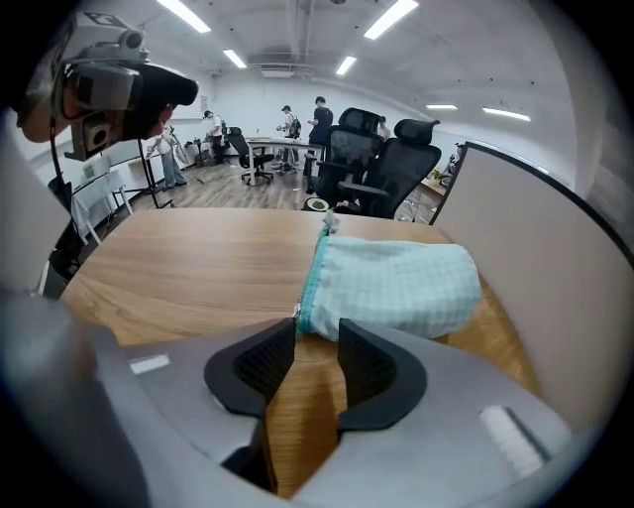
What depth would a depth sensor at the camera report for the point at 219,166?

approximately 3.55 m

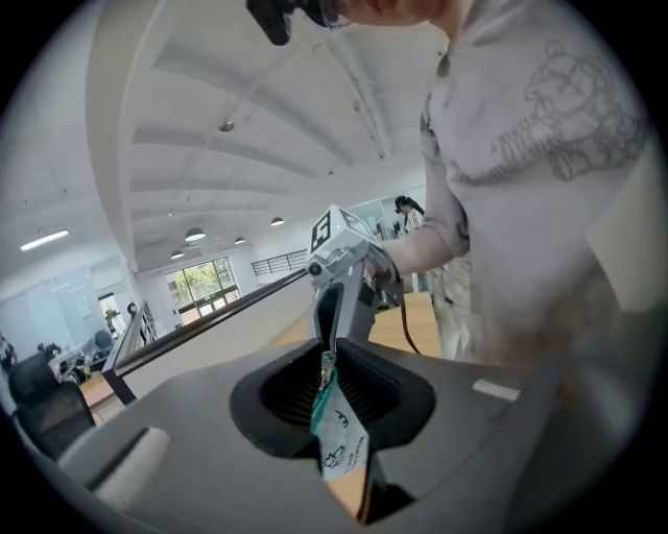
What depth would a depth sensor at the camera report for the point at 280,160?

approximately 4.12 m

